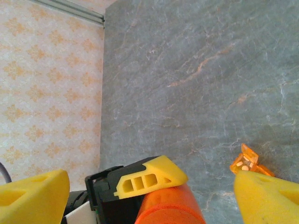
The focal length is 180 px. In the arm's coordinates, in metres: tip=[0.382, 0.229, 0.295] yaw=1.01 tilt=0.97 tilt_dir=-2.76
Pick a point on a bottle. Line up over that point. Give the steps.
Bottle: at (170, 208)
Spot straight below the gripper: (291, 139)
Gap right in the picture: about -0.010 m
Gap up in the picture: about -0.026 m
Picture right, in the arm's axes = (cos(yaw), sin(yaw)) = (cos(1.01), sin(1.01)) = (0.532, 0.847)
Picture up, in the arm's axes = (-sin(yaw), cos(yaw)) = (-0.847, 0.532)
Move = gap right * picture right + gap up * picture up = -0.010 * (0.532, 0.847) + (-0.026) * (-0.847, 0.532) = (0.017, -0.022) m
Target = tip + move = (0.382, 0.229) + (0.017, -0.022) = (0.399, 0.207) m
Distance to move = sqrt(0.017^2 + (-0.022)^2) = 0.028 m
Lined up before the move (within 0.02 m)? 0.028 >= 0.02, so no
